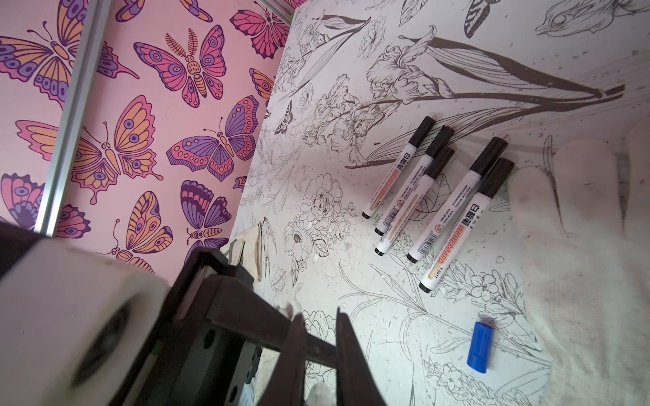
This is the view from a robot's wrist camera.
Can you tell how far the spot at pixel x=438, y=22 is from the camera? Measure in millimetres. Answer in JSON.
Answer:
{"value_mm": 290}
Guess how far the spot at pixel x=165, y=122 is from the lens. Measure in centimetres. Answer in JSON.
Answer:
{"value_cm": 60}
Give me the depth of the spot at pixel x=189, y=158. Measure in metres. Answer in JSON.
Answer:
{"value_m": 0.65}
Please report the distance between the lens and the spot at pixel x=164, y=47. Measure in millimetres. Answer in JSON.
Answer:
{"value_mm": 559}
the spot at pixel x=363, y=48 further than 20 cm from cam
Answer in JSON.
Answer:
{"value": true}
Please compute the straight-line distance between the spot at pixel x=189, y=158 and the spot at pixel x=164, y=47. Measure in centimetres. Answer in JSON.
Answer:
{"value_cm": 26}
